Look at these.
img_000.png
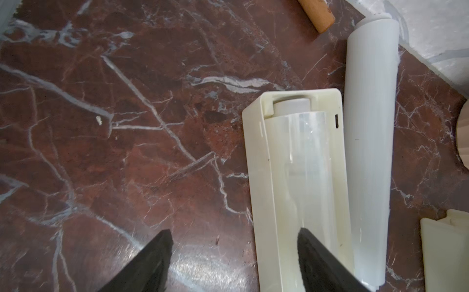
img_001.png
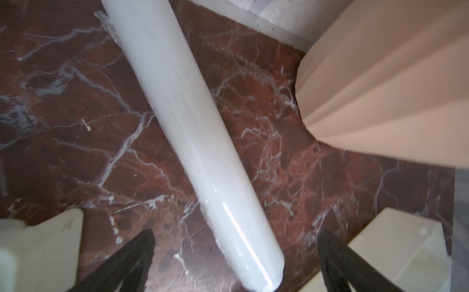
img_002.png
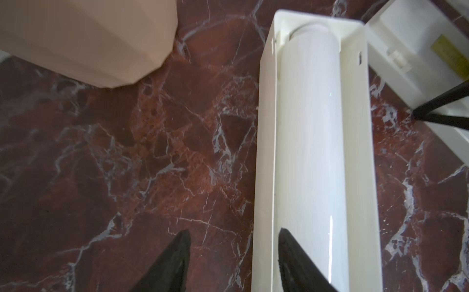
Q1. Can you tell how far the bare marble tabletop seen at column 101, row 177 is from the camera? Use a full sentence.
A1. Along the camera's viewing axis, the bare marble tabletop seen at column 101, row 177 is 17.7 centimeters out.

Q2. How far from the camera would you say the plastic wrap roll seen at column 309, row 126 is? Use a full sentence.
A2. The camera sees the plastic wrap roll seen at column 309, row 126 at a depth of 13.9 centimeters.

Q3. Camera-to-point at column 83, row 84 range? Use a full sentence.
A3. Relative to the camera, the point at column 83, row 84 sits at a depth of 19.1 centimeters.

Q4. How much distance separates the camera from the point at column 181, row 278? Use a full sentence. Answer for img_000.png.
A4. The point at column 181, row 278 sits 19.2 centimeters from the camera.

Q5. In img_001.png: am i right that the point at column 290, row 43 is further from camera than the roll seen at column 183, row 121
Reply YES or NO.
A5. YES.

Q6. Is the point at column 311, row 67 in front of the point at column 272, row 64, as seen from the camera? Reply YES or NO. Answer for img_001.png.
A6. YES.

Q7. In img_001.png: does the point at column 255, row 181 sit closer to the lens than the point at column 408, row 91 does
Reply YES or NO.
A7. NO.

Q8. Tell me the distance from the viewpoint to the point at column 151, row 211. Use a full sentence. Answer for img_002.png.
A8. The point at column 151, row 211 sits 17.6 centimeters from the camera.

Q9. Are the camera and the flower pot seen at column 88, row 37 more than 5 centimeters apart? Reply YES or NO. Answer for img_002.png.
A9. YES.

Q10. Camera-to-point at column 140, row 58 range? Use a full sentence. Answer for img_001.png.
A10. Relative to the camera, the point at column 140, row 58 sits at a depth of 13.5 centimeters.

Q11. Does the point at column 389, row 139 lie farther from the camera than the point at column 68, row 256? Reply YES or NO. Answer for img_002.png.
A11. YES.

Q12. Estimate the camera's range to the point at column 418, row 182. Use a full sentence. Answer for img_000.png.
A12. Along the camera's viewing axis, the point at column 418, row 182 is 29.1 centimeters out.

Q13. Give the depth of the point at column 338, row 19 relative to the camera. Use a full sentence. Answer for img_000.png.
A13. The estimated depth of the point at column 338, row 19 from the camera is 24.7 centimeters.

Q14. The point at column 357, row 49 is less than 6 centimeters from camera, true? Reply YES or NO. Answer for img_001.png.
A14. NO.

